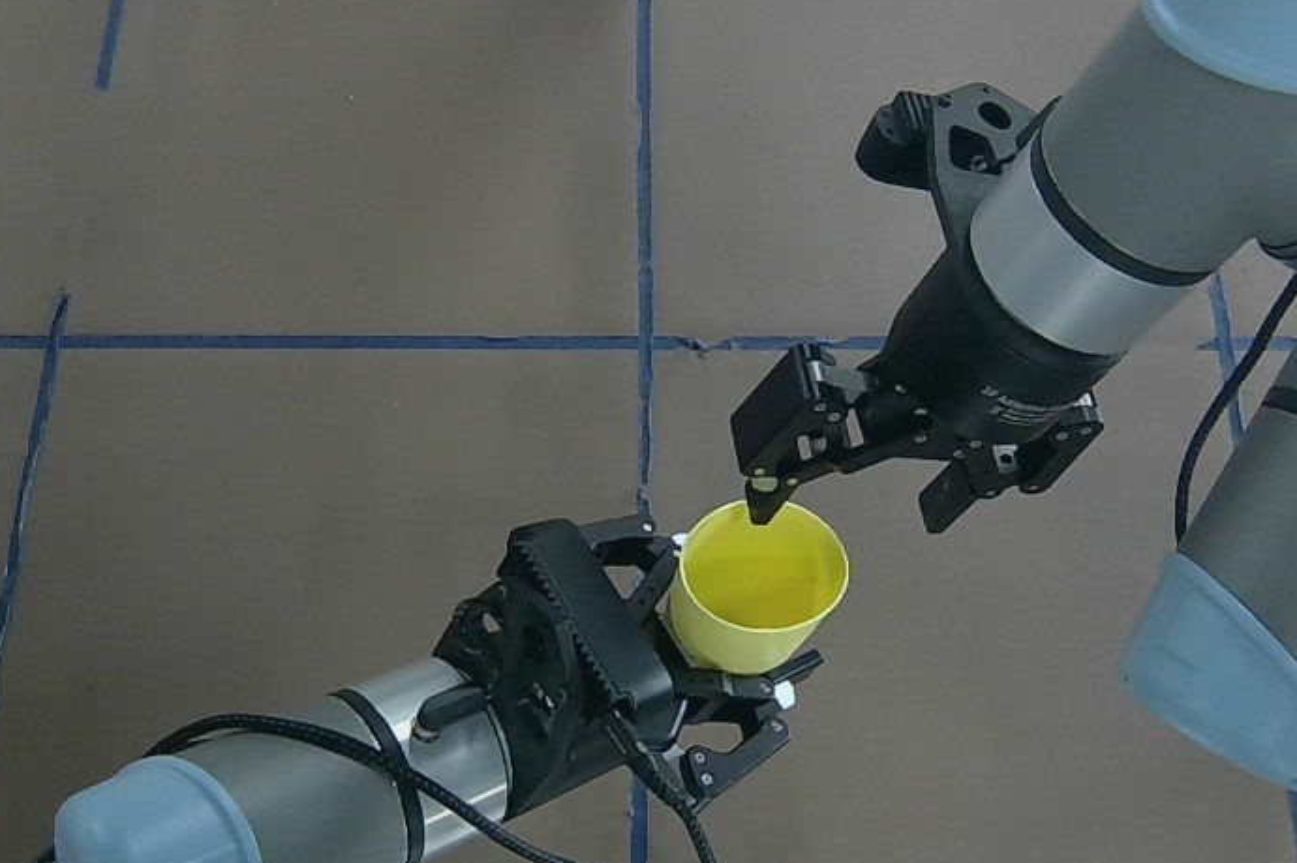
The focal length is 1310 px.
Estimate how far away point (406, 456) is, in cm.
86.5
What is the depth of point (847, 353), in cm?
89.6
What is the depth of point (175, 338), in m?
0.895
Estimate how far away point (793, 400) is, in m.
0.511
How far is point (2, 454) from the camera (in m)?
0.862
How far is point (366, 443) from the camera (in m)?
0.870
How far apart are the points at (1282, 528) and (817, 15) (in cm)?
70.7
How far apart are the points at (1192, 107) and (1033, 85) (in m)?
0.643
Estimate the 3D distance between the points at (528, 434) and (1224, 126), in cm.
56.3
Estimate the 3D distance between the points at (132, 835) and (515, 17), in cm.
73.4
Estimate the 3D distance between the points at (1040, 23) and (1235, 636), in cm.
72.7
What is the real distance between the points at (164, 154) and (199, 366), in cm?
17.4
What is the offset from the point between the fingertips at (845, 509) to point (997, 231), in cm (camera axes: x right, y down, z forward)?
3.0, -9.6, -16.4
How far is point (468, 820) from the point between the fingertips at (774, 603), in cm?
20.3
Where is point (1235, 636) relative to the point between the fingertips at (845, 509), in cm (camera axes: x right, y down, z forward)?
9.1, 3.7, -21.1
